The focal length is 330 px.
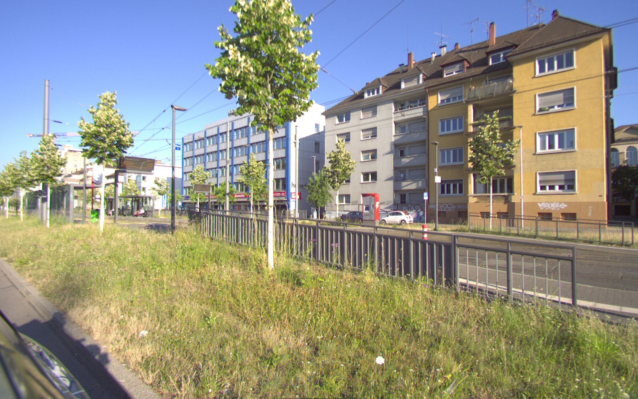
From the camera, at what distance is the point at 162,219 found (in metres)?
40.0

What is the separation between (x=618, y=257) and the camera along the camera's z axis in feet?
31.4

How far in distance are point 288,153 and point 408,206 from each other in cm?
2202

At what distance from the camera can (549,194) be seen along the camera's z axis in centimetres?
2770

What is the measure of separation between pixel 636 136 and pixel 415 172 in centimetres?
7005

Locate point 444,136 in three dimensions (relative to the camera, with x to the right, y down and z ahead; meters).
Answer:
(14.28, -6.62, 36.32)

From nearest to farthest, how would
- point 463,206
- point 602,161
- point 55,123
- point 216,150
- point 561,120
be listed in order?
1. point 55,123
2. point 602,161
3. point 561,120
4. point 463,206
5. point 216,150

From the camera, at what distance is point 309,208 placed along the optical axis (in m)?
56.1

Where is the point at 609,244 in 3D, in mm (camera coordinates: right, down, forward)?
(11604, 1766, 13000)

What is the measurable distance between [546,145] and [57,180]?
36.0m

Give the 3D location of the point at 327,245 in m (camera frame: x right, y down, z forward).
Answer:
(0.27, 0.95, 6.79)

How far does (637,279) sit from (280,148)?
50178 mm

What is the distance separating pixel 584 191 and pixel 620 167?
59.3 m

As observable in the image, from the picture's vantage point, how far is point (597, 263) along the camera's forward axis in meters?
8.50

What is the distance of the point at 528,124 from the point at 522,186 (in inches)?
208

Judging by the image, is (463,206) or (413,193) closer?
(463,206)

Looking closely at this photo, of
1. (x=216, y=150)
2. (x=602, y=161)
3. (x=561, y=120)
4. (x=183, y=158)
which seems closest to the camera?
(x=602, y=161)

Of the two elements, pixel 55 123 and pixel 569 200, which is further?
pixel 569 200

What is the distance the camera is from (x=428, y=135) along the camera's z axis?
123 ft

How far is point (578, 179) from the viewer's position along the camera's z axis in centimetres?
2649

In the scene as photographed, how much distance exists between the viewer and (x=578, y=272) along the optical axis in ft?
24.1

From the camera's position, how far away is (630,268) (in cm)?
790

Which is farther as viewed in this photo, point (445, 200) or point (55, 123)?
point (445, 200)
